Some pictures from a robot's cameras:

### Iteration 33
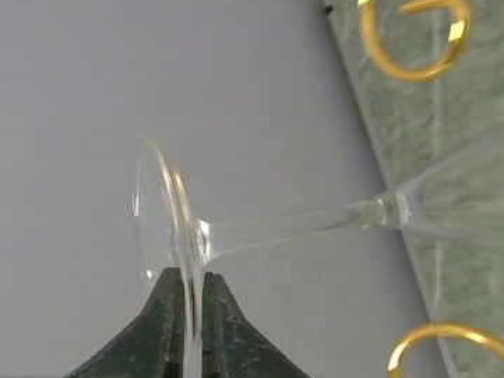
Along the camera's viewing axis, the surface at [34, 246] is 0.374 m out.
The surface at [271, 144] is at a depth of 0.512 m.

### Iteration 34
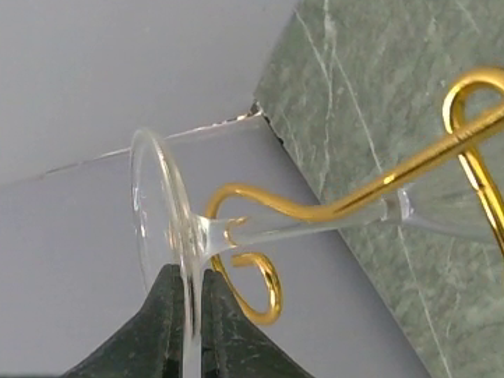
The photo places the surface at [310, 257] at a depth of 0.557 m.
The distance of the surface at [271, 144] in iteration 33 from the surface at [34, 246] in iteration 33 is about 0.235 m.
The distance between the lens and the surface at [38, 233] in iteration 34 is 0.474 m.
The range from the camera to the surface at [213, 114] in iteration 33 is 0.489 m.
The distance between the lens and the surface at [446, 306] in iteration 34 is 0.453 m.
